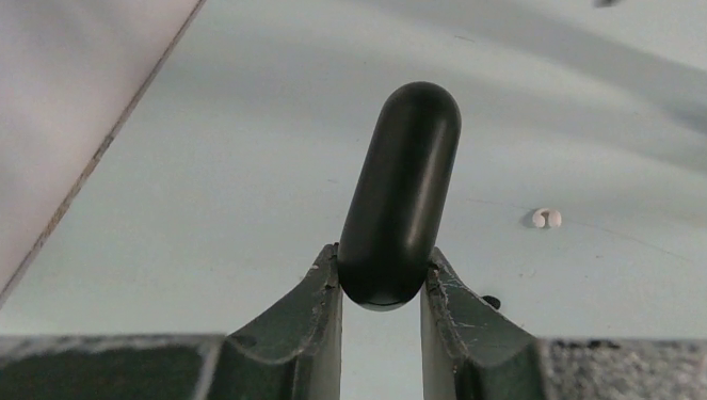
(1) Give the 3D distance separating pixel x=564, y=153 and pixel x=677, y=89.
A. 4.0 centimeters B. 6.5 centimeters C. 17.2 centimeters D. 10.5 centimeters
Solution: C
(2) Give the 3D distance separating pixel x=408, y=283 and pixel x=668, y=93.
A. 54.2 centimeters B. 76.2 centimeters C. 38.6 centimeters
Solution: A
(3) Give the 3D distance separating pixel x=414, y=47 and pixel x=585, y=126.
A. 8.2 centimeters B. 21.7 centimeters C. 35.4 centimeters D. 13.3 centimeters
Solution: B
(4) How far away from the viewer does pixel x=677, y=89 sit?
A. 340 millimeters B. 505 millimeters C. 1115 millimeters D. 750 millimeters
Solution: B
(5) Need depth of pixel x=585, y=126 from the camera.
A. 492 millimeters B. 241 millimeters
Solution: A
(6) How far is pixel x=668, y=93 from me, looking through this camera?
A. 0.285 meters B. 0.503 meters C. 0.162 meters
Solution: B
